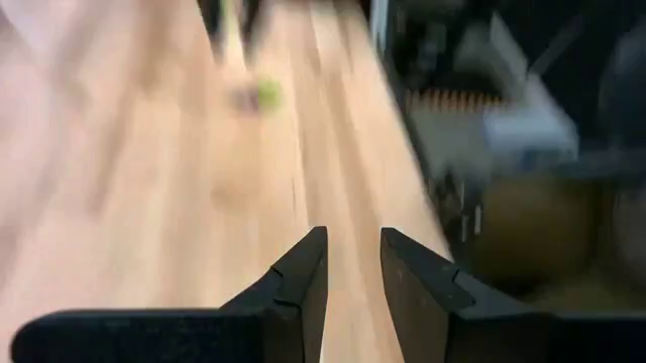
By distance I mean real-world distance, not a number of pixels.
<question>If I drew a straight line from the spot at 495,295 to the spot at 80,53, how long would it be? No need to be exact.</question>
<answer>approx. 47 cm</answer>
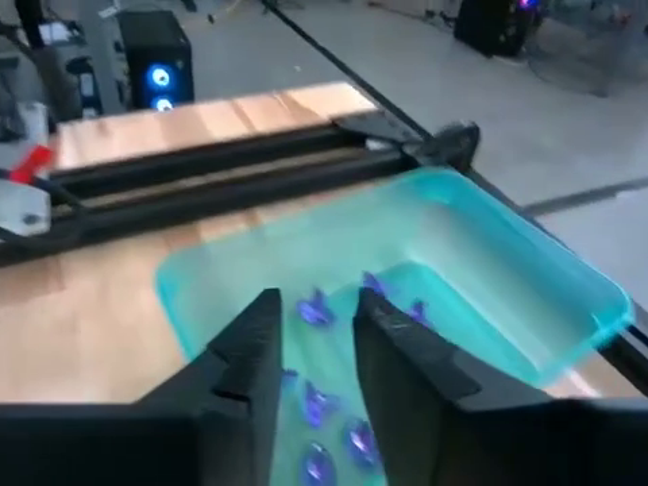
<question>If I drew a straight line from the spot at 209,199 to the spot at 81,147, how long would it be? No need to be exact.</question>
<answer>approx. 16 cm</answer>
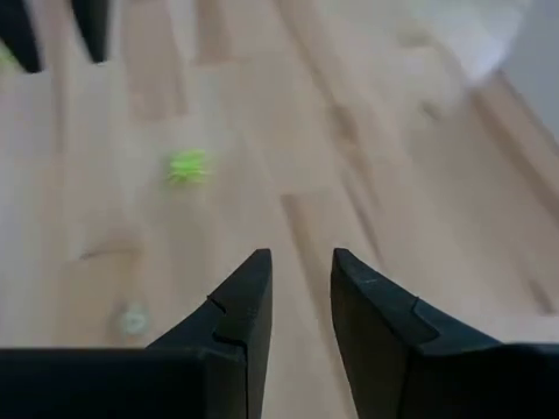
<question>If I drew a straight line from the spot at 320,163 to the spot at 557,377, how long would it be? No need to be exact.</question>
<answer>approx. 22 cm</answer>
